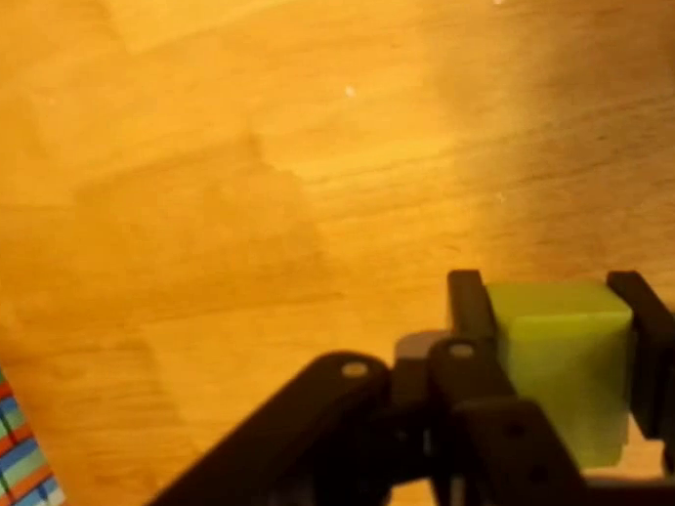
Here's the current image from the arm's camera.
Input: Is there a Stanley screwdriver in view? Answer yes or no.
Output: No.
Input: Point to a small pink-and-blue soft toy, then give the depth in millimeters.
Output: I don't see any small pink-and-blue soft toy in this image.
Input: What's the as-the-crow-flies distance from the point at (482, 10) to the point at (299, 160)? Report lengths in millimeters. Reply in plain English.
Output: Best guess: 132 mm.
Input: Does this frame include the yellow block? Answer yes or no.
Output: Yes.
